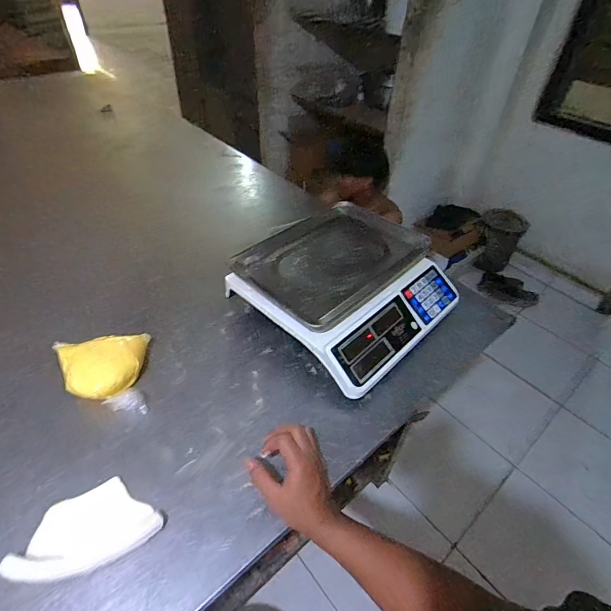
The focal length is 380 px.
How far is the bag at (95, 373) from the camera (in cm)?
59.4
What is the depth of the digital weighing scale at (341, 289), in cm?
69.9
